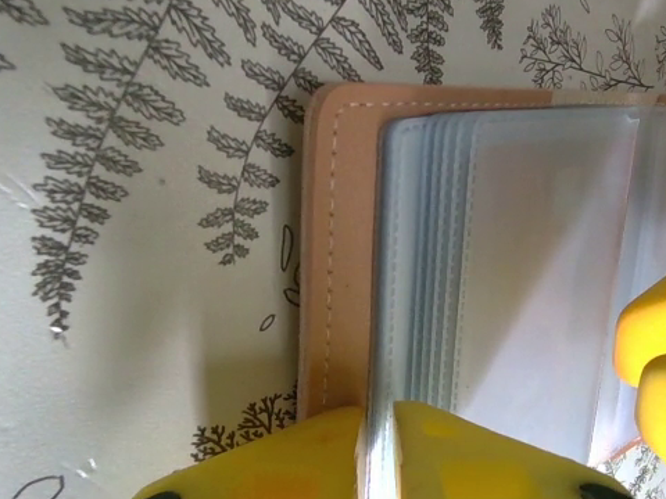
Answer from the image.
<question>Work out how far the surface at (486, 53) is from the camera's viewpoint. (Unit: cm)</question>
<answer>9.8 cm.</answer>
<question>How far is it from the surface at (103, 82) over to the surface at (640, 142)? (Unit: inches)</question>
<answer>4.3 in.</answer>
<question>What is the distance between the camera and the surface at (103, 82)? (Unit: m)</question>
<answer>0.063 m.</answer>
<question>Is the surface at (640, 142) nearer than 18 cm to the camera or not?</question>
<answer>Yes.</answer>
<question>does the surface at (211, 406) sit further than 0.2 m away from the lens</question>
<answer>No.</answer>
